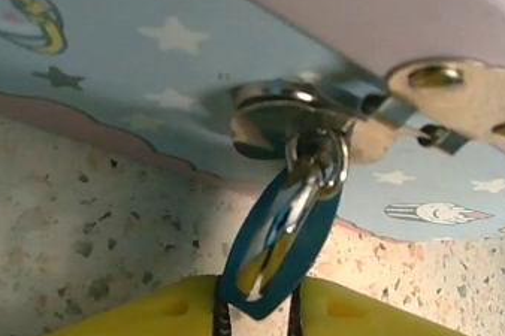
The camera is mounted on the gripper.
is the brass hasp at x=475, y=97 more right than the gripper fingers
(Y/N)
Y
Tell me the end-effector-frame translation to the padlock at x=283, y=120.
Measured from the fingertips in the gripper frame, the padlock at x=283, y=120 lies 3 millimeters to the right, 37 millimeters up and 4 millimeters back.
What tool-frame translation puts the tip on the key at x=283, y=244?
The gripper-frame move from the fingertips to the key at x=283, y=244 is 3 millimeters to the right, 21 millimeters up and 9 millimeters back.
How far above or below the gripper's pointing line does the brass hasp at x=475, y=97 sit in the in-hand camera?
To bring the jaws onto the brass hasp at x=475, y=97 vertically in the wrist view, the gripper should travel 45 millimeters up.
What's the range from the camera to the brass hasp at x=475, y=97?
Relative to the camera, the brass hasp at x=475, y=97 sits at a depth of 61 millimeters.
